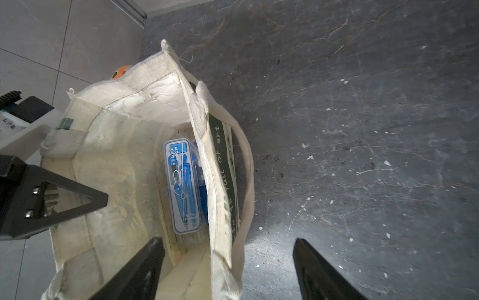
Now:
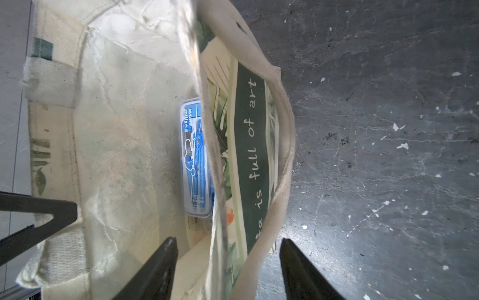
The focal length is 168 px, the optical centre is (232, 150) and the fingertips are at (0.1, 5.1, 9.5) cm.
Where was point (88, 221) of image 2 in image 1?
[96, 242]
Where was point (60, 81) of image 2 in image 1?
[71, 142]
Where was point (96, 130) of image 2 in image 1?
[92, 171]
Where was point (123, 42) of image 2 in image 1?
[127, 111]
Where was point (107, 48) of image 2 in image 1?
[112, 117]
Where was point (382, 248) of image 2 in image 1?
[312, 234]
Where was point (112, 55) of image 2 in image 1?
[113, 121]
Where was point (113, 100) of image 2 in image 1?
[104, 148]
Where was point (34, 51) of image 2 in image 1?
[59, 126]
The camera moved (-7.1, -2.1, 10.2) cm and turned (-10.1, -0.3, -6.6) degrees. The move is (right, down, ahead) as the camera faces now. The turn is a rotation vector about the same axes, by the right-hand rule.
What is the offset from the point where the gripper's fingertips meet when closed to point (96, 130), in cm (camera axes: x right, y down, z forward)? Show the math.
Match in image 1: (92, 171)
Lens distortion: small
Without the rotation = (92, 171) rotated by (10.1, 0.3, 6.6) degrees = (93, 125)
Disparity in y = 125 − 130 = -5 px, too small to triangulate
Depth ≈ 18.4 cm
Right of the camera ≈ -14.8 cm
Down from the camera ≈ -2.0 cm
From the fingertips = (right, down, depth) − fingertips = (-14.8, -2.0, 18.4) − (0.1, 5.1, 9.5) = (-14.9, -7.1, 8.9) cm
Between the fingers? no
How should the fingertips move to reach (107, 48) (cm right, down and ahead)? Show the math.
Match in image 1: (112, 117)
Lens distortion: small, but non-square pixels can throw off triangulation
Depth ≈ 16.4 cm
Right of the camera ≈ -12.1 cm
Down from the camera ≈ -9.3 cm
From the fingertips = (right, down, depth) − fingertips = (-12.1, -9.3, 16.4) − (0.1, 5.1, 9.5) = (-12.2, -14.4, 6.9) cm
Between the fingers? no
